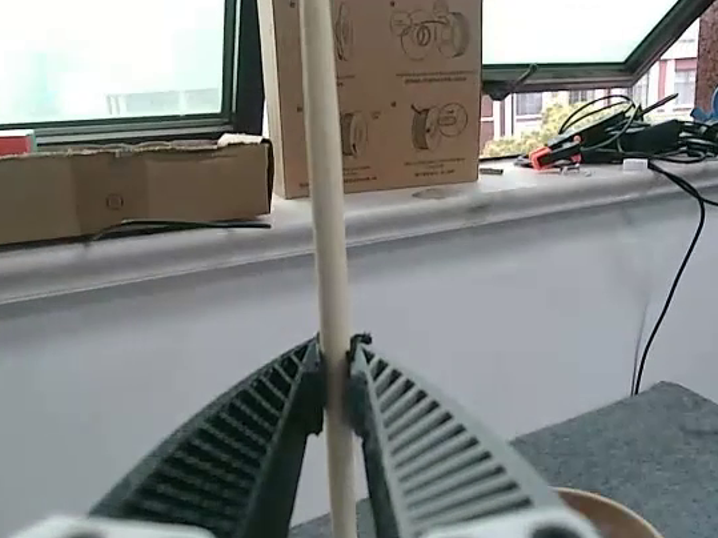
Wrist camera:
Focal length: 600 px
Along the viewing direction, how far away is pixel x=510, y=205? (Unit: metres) 0.510 metres.
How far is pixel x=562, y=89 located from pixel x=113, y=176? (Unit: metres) 0.996 metres.
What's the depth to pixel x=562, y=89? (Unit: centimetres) 114.5 centimetres.
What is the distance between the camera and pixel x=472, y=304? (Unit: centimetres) 54.6 centimetres.
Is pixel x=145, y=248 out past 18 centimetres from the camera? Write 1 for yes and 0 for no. 1
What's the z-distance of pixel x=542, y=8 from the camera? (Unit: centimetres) 100.3 centimetres.
